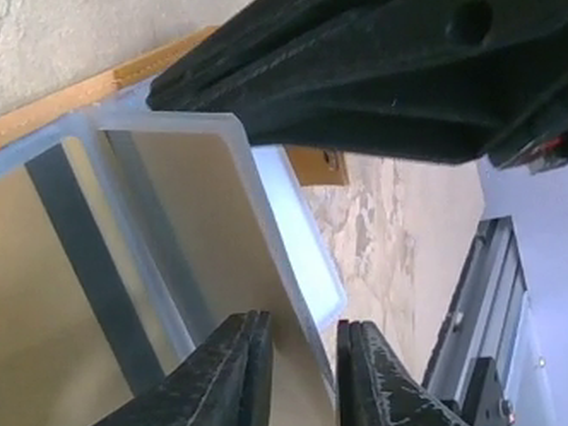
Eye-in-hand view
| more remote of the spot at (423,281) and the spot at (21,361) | The spot at (423,281) |
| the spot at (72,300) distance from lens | 15.7 centimeters |
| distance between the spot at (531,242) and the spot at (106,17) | 53.4 centimeters |
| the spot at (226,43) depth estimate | 15.8 centimeters |
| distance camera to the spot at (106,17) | 19.6 centimeters |
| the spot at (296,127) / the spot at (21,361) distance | 7.8 centimeters |
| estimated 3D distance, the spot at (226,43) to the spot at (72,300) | 6.3 centimeters |
